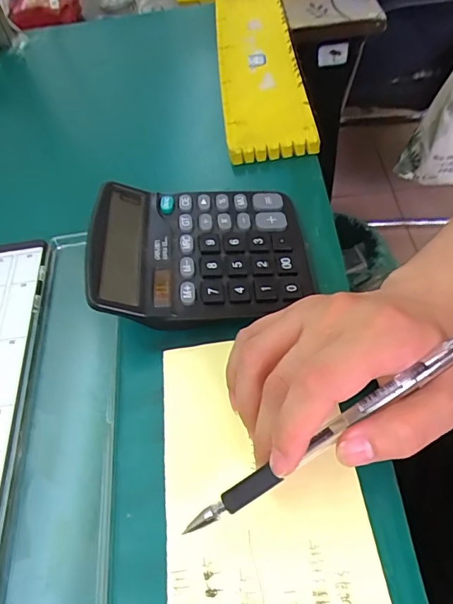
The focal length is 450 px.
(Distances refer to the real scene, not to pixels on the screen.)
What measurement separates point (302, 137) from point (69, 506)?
1.090 ft

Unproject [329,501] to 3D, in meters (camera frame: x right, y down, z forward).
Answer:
(0.053, 0.102, 0.232)

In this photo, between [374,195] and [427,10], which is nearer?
[427,10]

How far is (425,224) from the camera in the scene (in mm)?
1335

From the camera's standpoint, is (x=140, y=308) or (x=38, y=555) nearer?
(x=38, y=555)

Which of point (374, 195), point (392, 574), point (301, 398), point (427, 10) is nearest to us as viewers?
point (301, 398)

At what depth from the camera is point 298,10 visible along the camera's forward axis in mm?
712

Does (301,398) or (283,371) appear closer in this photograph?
(301,398)

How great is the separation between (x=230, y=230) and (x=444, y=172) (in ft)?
3.334

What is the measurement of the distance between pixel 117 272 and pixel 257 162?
0.577 feet

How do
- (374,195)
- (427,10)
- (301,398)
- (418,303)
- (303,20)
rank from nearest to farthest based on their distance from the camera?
(301,398)
(418,303)
(303,20)
(427,10)
(374,195)

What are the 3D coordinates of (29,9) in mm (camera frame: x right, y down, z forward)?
(-293, -436, 676)

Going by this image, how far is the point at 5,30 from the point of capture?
22.78 inches

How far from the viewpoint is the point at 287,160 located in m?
0.401

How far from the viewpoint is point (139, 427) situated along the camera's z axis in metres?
0.268

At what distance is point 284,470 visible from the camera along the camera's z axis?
201mm

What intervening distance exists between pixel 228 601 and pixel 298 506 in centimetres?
5.4

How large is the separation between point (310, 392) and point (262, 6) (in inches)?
20.58

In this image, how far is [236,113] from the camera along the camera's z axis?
427 mm

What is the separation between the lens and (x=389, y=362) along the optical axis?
200 mm

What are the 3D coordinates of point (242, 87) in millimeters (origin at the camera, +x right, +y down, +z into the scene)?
(16, -215, 455)

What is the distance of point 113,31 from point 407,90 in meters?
0.748

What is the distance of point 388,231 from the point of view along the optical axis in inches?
52.50
